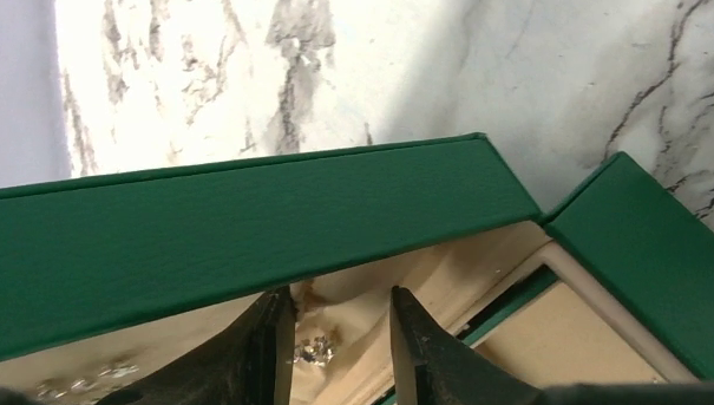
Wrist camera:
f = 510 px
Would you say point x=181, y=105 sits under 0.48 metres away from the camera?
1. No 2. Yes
2

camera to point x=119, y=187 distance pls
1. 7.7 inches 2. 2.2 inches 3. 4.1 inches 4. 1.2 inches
3

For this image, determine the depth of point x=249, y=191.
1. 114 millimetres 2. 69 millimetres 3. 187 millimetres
1

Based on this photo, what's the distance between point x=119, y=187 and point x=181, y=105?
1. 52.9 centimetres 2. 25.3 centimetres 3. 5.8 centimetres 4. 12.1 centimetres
2

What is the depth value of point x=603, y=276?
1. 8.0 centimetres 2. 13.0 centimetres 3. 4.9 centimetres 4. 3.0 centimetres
2

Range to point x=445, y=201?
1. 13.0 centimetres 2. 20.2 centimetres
1

